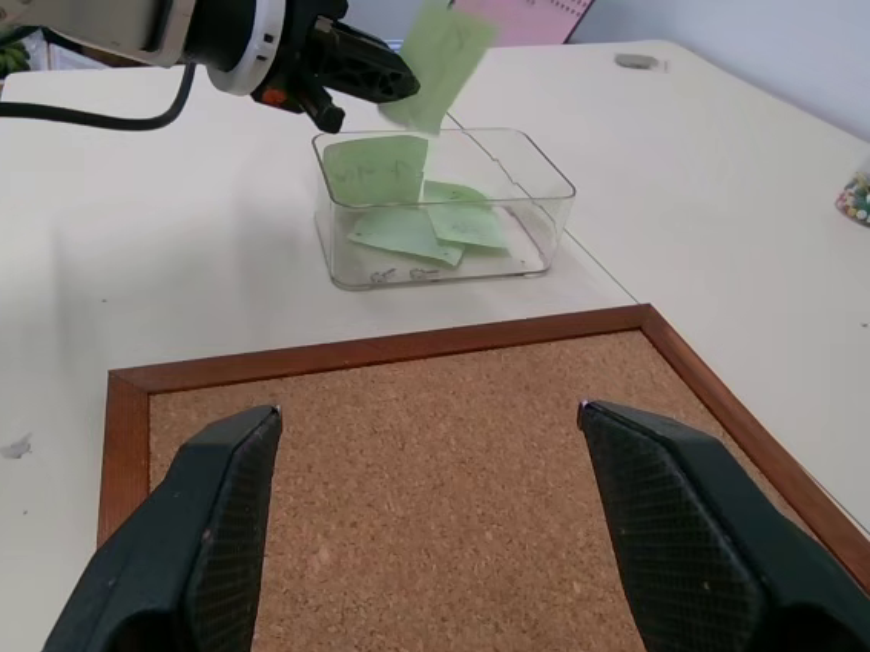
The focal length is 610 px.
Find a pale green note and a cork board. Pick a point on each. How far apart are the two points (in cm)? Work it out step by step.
Pale green note: at (376, 169), depth ≈ 39.0 cm
Cork board: at (445, 597), depth ≈ 21.1 cm
Offset across the image ≈ 21.1 cm
Depth offset = 39.0 - 21.1 = 17.9 cm
Total distance = √(offset across the image² + depth offset²) = √(21.1² + 17.9²) = 27.7 cm
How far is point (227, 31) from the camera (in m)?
0.274
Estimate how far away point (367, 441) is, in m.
0.260
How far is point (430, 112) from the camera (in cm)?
34.1
